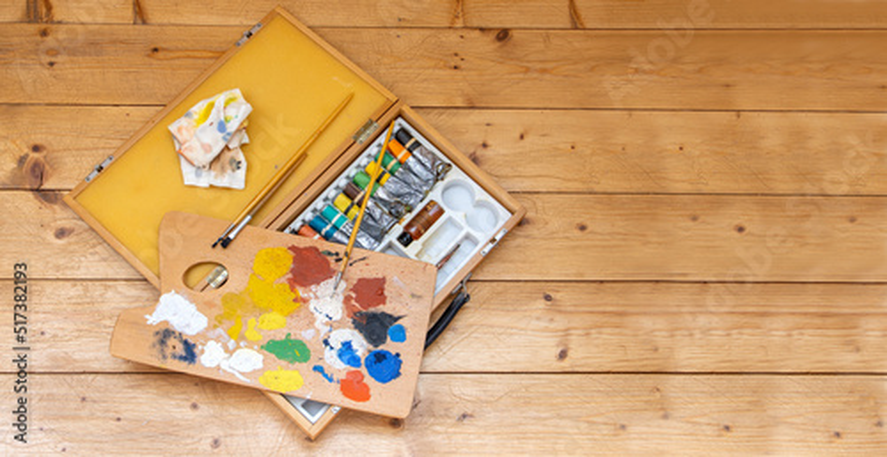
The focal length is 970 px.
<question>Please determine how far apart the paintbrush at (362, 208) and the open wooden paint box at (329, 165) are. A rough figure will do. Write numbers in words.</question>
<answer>seven centimetres</answer>
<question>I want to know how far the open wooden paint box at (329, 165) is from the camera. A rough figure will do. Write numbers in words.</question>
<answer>one hundred fourteen centimetres</answer>
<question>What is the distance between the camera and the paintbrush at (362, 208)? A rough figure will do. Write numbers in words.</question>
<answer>one hundred eleven centimetres</answer>
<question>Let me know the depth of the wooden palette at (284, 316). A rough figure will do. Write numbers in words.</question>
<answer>one hundred ten centimetres</answer>
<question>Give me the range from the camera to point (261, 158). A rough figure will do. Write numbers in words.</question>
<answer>one hundred fifteen centimetres</answer>
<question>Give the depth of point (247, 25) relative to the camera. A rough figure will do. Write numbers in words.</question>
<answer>one hundred twenty-two centimetres</answer>
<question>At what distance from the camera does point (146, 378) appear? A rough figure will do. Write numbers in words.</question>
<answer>one hundred thirteen centimetres</answer>
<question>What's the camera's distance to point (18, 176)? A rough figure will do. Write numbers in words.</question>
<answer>one hundred seventeen centimetres</answer>
